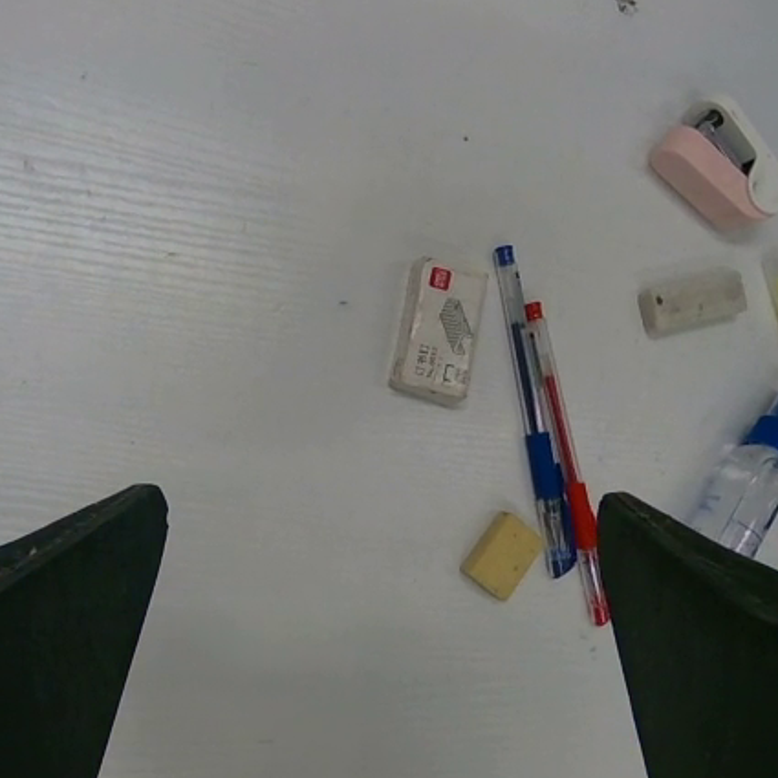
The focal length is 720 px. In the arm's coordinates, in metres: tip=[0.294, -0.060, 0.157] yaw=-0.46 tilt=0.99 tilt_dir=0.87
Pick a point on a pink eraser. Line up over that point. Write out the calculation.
Pink eraser: at (707, 165)
Going straight down, the gripper lands at: (267, 486)
Offset right in the image: about 0.195 m
Offset up in the image: about 0.147 m
Image right, in the arm's axes = (cos(yaw), sin(yaw)) = (cos(-0.46), sin(-0.46)) = (0.896, -0.444)
Image up, in the arm's axes = (-sin(yaw), cos(yaw)) = (0.444, 0.896)
Move = offset right * image right + offset up * image up = 0.195 * (0.896, -0.444) + 0.147 * (0.444, 0.896) = (0.240, 0.045) m
New position = tip + move = (0.294, -0.060) + (0.240, 0.045) = (0.534, -0.015) m
Length of the move = sqrt(0.240^2 + 0.045^2) = 0.244 m
Lined up already (within 0.02 m)? 0.244 >= 0.02, so no
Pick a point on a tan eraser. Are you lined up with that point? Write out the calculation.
Tan eraser: at (502, 553)
Going straight down, the gripper lands at: (267, 486)
Offset right in the image: about 0.098 m
Offset up in the image: about -0.029 m
Image right, in the arm's axes = (cos(yaw), sin(yaw)) = (cos(-0.46), sin(-0.46)) = (0.896, -0.444)
Image up, in the arm's axes = (-sin(yaw), cos(yaw)) = (0.444, 0.896)
Move = offset right * image right + offset up * image up = 0.098 * (0.896, -0.444) + (-0.029) * (0.444, 0.896) = (0.075, -0.069) m
New position = tip + move = (0.294, -0.060) + (0.075, -0.069) = (0.369, -0.129) m
Length of the move = sqrt(0.075^2 + (-0.069)^2) = 0.102 m
Lined up (within 0.02 m)? 0.102 >= 0.02, so no
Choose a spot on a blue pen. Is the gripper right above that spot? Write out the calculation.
Blue pen: at (529, 409)
Going straight down, the gripper lands at: (267, 486)
Offset right in the image: about 0.114 m
Offset up in the image: about 0.033 m
Image right, in the arm's axes = (cos(yaw), sin(yaw)) = (cos(-0.46), sin(-0.46)) = (0.896, -0.444)
Image up, in the arm's axes = (-sin(yaw), cos(yaw)) = (0.444, 0.896)
Move = offset right * image right + offset up * image up = 0.114 * (0.896, -0.444) + 0.033 * (0.444, 0.896) = (0.117, -0.021) m
New position = tip + move = (0.294, -0.060) + (0.117, -0.021) = (0.411, -0.081) m
Length of the move = sqrt(0.117^2 + (-0.021)^2) = 0.119 m
Lined up (within 0.02 m)? 0.119 >= 0.02, so no
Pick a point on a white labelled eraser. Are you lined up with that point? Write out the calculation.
White labelled eraser: at (438, 330)
Going straight down, the gripper lands at: (267, 486)
Offset right in the image: about 0.066 m
Offset up in the image: about 0.064 m
Image right, in the arm's axes = (cos(yaw), sin(yaw)) = (cos(-0.46), sin(-0.46)) = (0.896, -0.444)
Image up, in the arm's axes = (-sin(yaw), cos(yaw)) = (0.444, 0.896)
Move = offset right * image right + offset up * image up = 0.066 * (0.896, -0.444) + 0.064 * (0.444, 0.896) = (0.088, 0.028) m
New position = tip + move = (0.294, -0.060) + (0.088, 0.028) = (0.382, -0.032) m
Length of the move = sqrt(0.088^2 + 0.028^2) = 0.092 m
Lined up (within 0.02 m)? 0.092 >= 0.02, so no
